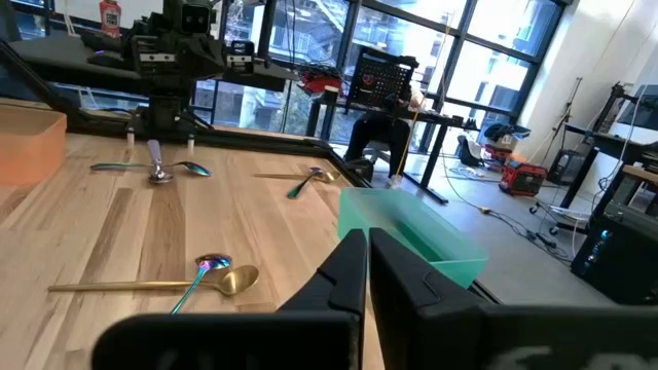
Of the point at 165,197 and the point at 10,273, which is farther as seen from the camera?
the point at 165,197

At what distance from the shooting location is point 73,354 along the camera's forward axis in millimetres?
239

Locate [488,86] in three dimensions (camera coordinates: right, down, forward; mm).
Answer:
(2036, -1300, 4385)

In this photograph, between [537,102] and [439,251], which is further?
[537,102]

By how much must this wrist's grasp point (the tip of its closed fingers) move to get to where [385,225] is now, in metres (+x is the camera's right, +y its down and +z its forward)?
(0.069, 0.046, 0.422)

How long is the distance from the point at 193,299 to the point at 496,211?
3.436 m

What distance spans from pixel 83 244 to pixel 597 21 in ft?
18.542

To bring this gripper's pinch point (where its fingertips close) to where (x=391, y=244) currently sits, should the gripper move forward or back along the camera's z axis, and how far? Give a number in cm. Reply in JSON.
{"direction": "back", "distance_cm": 1.9}

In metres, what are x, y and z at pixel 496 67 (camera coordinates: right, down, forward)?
(2.095, -1.532, 4.306)

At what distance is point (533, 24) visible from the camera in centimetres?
420.7

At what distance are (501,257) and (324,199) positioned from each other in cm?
223.3

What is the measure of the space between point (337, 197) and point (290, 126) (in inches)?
117.46

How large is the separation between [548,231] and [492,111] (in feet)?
6.712

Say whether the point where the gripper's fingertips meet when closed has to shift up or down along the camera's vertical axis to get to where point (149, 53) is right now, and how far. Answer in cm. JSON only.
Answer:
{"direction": "up", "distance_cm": 20.7}

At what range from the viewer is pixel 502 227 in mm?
2923

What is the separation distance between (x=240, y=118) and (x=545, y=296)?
3010 millimetres

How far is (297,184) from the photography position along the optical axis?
24.81 inches

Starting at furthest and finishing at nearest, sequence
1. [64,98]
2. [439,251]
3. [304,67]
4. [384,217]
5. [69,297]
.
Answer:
1. [304,67]
2. [64,98]
3. [384,217]
4. [439,251]
5. [69,297]

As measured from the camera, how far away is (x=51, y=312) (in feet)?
0.867

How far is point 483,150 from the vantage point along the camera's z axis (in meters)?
4.564

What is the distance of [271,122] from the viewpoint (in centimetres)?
352.5

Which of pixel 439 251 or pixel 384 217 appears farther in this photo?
pixel 384 217

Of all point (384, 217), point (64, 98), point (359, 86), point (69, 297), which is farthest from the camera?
point (359, 86)

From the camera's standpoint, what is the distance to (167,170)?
556 millimetres

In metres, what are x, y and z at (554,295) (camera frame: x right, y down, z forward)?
(1.384, 0.696, 2.079)

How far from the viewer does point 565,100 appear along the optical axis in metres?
4.472

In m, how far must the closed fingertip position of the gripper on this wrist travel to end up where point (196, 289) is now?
0.274
